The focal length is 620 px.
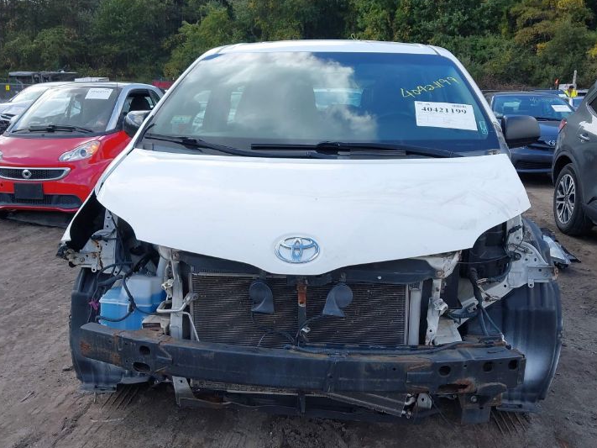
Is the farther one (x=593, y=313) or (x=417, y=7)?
(x=417, y=7)

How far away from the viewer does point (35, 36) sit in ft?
162

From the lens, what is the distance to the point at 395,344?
2785 mm

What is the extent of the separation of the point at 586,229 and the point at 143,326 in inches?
221

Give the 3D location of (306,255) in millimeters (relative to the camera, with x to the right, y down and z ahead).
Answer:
(35, 135, 2611)

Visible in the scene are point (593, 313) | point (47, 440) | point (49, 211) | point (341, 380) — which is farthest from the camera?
point (49, 211)

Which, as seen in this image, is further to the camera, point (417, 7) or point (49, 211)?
point (417, 7)

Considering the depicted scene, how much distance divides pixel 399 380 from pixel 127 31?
49.6m

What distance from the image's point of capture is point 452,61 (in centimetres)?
426

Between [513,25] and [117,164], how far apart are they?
32573mm

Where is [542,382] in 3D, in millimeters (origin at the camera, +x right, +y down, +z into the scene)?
(1219, 787, 3071)

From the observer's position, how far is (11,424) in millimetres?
3323

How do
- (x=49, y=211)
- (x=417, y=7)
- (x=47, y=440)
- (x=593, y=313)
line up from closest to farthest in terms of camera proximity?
(x=47, y=440), (x=593, y=313), (x=49, y=211), (x=417, y=7)

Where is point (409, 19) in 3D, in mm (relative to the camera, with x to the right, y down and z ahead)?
(6101, -11222, 34264)

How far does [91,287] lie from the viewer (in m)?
3.23

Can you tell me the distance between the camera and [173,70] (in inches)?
1815

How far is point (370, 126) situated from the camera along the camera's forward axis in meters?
3.59

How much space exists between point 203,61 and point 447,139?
1.84 meters

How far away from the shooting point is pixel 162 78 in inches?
1812

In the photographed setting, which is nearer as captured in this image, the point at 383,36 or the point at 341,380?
the point at 341,380

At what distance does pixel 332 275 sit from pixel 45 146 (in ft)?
19.6

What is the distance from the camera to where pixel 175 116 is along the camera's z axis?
3904 mm

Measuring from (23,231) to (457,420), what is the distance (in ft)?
19.5
